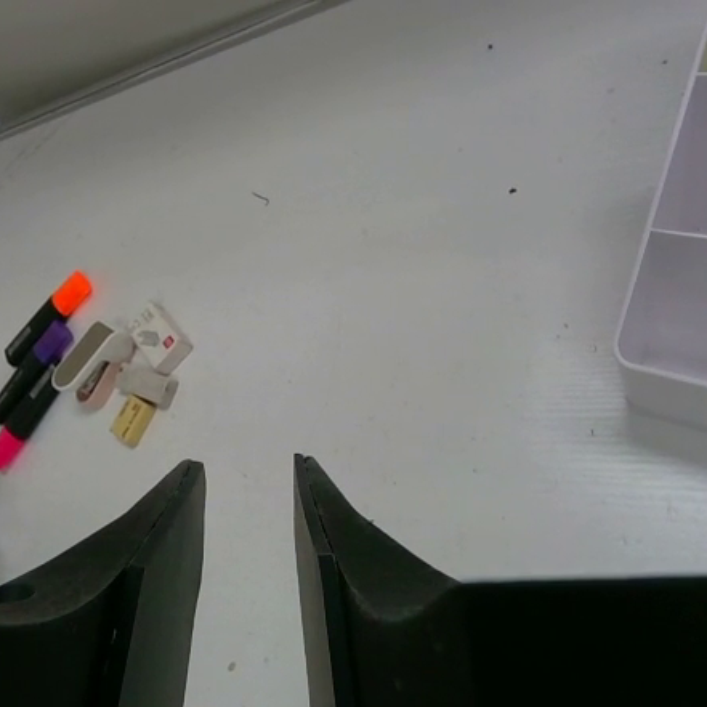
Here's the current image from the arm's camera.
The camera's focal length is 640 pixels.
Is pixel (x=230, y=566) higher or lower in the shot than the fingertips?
lower

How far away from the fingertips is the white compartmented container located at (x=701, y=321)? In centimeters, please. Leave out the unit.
23.4

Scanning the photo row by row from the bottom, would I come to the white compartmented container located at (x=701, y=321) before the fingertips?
no

